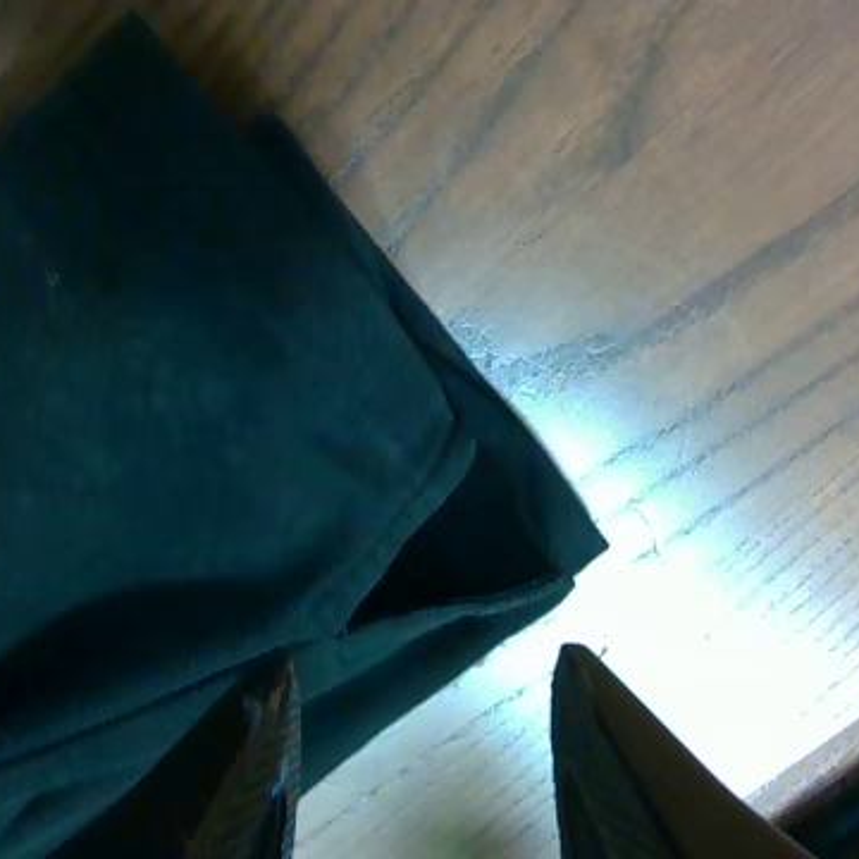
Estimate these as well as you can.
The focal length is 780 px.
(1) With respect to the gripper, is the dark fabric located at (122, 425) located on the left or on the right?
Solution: left
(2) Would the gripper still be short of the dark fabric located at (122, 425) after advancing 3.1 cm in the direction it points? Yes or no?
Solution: yes
